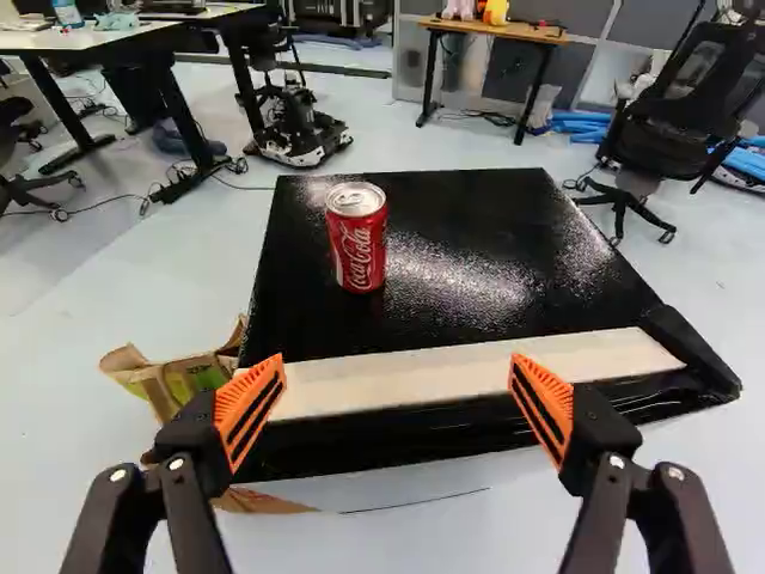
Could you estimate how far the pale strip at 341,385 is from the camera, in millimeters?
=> 254 millimeters.
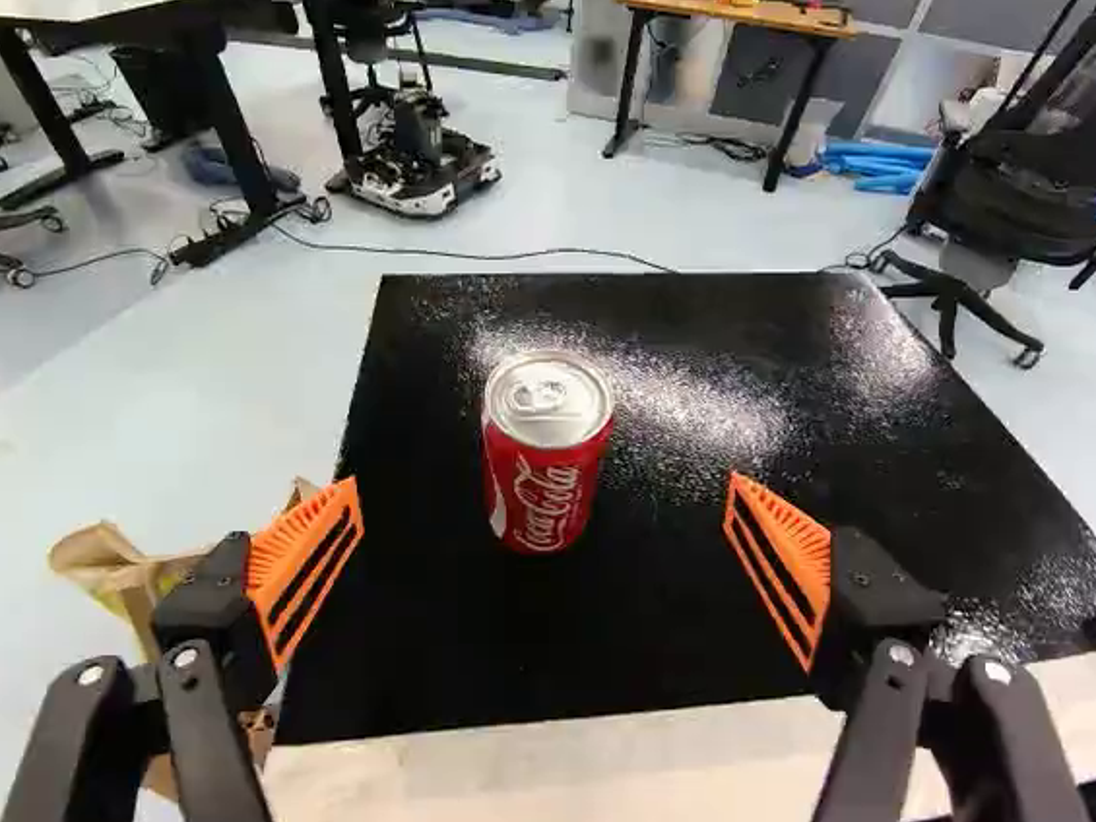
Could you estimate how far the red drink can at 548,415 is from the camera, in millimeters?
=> 196 millimeters.
